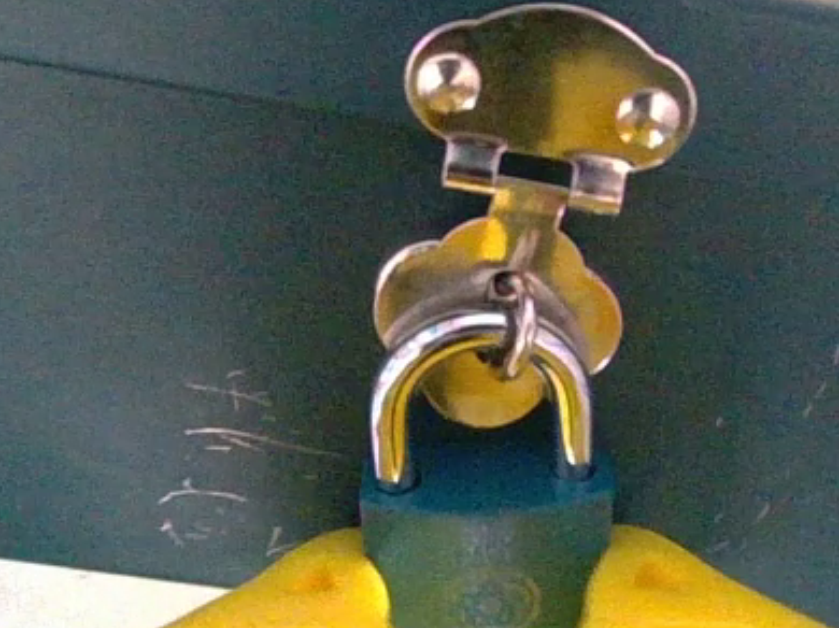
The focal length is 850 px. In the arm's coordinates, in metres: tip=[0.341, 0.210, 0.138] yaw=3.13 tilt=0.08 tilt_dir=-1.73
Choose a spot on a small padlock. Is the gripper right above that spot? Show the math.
Small padlock: at (487, 523)
Going straight down, the gripper lands at: (485, 586)
Error right in the picture ~ 0.000 m
Error up in the picture ~ 0.011 m
Picture right, in the arm's axes = (cos(yaw), sin(yaw)) = (cos(3.13), sin(3.13)) = (-1.000, 0.012)
Picture up, in the arm's axes = (-sin(yaw), cos(yaw)) = (-0.012, -1.000)
Move = error right * picture right + error up * picture up = 0.000 * (-1.000, 0.012) + 0.011 * (-0.012, -1.000) = (0.000, -0.011) m
Target = tip + move = (0.341, 0.210) + (0.000, -0.011) = (0.341, 0.199) m
Length of the move = sqrt(0.000**2 + (-0.011)**2) = 0.011 m
Lined up (within 0.02 m)? 0.011 < 0.02, so yes
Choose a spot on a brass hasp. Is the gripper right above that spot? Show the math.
Brass hasp: at (545, 104)
Going straight down, the gripper lands at: (485, 586)
Error right in the picture ~ 0.006 m
Error up in the picture ~ 0.052 m
Picture right, in the arm's axes = (cos(yaw), sin(yaw)) = (cos(3.13), sin(3.13)) = (-1.000, 0.012)
Picture up, in the arm's axes = (-sin(yaw), cos(yaw)) = (-0.012, -1.000)
Move = error right * picture right + error up * picture up = 0.006 * (-1.000, 0.012) + 0.052 * (-0.012, -1.000) = (-0.007, -0.052) m
Target = tip + move = (0.341, 0.210) + (-0.007, -0.052) = (0.334, 0.158) m
Length of the move = sqrt((-0.007)**2 + (-0.052)**2) = 0.052 m
Lined up (within 0.02 m)? 0.052 >= 0.02, so no
